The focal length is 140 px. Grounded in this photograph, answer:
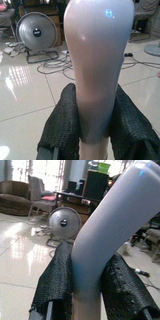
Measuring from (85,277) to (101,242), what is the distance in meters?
0.021

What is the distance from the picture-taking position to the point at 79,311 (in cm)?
8.7

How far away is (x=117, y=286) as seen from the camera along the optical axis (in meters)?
0.061

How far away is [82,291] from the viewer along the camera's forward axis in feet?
0.256

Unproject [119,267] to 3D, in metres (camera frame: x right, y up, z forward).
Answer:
(0.021, -0.014, 0.071)

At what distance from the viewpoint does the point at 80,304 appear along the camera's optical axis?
0.084 metres

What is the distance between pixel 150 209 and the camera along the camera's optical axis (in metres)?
0.064

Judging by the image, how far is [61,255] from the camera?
7.7 centimetres

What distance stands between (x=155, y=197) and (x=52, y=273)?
5.8 cm

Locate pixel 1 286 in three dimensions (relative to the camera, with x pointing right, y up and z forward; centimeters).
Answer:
(-56.0, -32.8, 92.7)

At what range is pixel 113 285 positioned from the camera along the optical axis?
0.064 m

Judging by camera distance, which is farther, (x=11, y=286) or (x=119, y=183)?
(x=11, y=286)

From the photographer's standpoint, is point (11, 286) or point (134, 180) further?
point (11, 286)

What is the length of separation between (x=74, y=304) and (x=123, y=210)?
0.209 ft

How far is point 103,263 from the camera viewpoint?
0.232 feet

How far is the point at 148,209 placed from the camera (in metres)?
0.064

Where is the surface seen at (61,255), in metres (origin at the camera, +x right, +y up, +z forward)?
(-0.010, -0.009, 0.077)

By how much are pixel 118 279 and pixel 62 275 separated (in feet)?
0.085

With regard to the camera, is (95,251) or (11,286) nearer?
(95,251)
